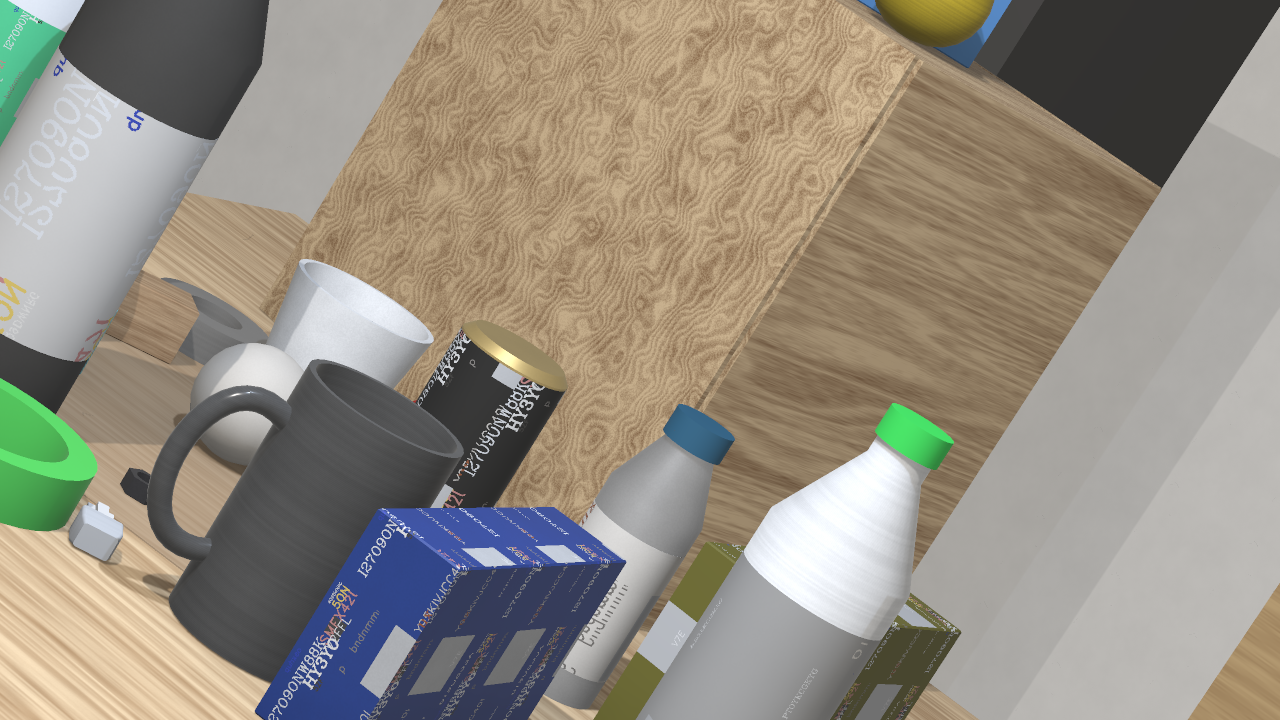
distance from camera to the spot at pixel (823, 495) ... 1.36 m
far object the bottle located at (650, 539) vs the box located at (446, 617) ... the bottle
camera range to the plug located at (96, 531) ... 1.32 m
viewer distance to the spot at pixel (224, 682) ... 1.28 m
